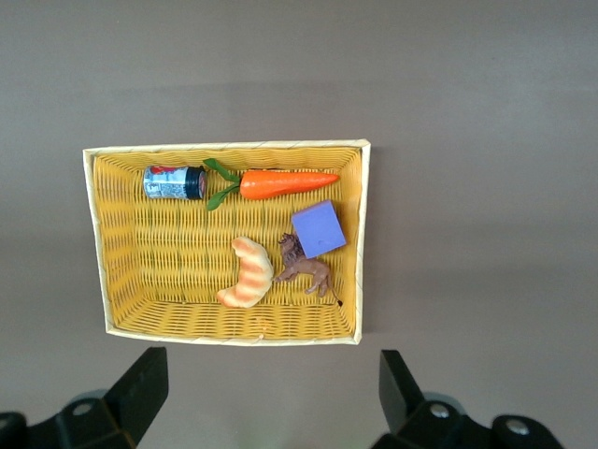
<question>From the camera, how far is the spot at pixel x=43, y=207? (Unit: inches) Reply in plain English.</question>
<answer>Roughly 22.9 in.</answer>
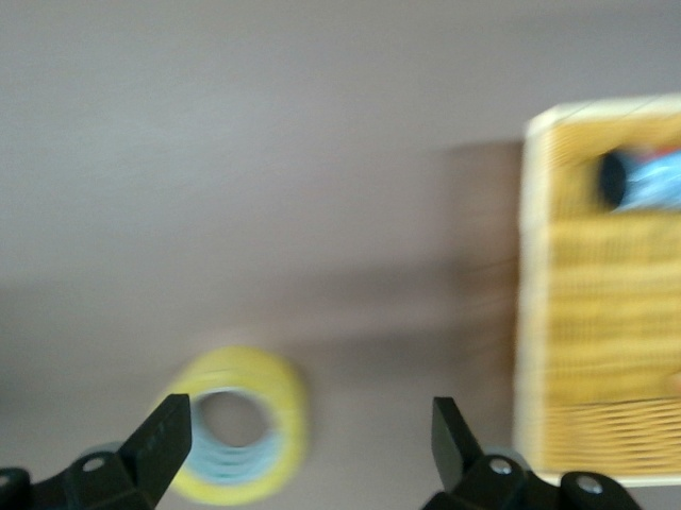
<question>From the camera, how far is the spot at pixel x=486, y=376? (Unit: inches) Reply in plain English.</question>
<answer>Roughly 14.1 in.</answer>
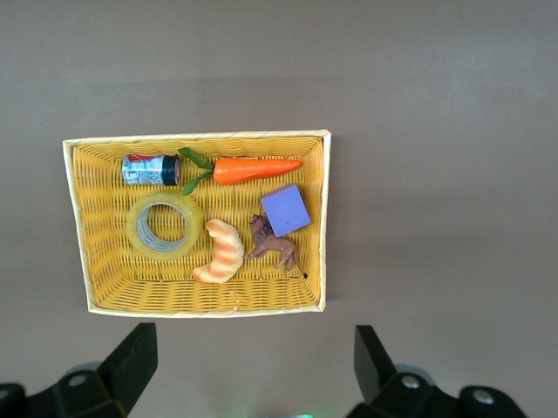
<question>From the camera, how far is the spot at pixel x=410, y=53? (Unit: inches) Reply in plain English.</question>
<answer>Roughly 21.2 in.</answer>
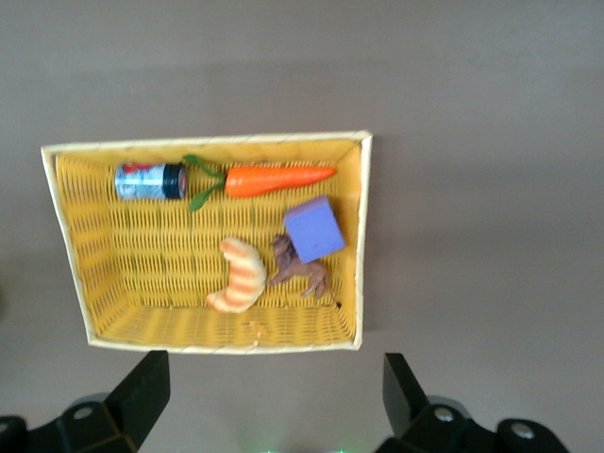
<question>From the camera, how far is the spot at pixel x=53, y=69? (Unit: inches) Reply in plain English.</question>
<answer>Roughly 18.3 in.</answer>
